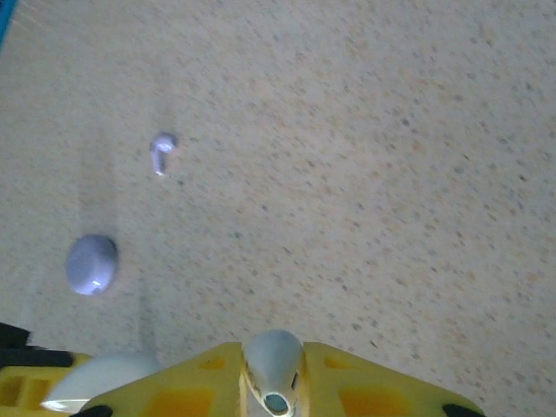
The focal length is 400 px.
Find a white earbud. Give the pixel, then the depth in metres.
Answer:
(274,367), 0.079 metres

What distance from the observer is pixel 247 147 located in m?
0.276

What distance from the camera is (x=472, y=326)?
181 millimetres

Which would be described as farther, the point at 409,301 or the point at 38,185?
the point at 38,185

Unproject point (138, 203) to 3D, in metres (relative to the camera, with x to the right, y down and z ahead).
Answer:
(-0.115, -0.004, 0.323)

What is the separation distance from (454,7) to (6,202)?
0.482m

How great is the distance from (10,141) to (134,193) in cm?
27.0

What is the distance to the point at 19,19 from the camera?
55.4 cm

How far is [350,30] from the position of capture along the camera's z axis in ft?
0.831

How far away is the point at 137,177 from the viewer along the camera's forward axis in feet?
1.090

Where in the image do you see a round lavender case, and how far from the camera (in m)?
[90,263], 0.308 m

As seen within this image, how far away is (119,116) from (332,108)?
0.719ft

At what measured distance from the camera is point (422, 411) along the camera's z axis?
0.061 meters

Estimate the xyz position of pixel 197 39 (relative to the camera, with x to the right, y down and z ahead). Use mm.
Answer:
(-68, -142, 332)

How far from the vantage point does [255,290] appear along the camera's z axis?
245 mm

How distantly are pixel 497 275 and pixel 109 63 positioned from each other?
0.390 m

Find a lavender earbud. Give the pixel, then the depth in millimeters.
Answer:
[162, 153], 318 millimeters

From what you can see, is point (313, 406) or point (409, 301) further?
point (409, 301)

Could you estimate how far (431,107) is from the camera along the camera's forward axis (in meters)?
0.215

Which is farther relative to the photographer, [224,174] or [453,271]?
[224,174]
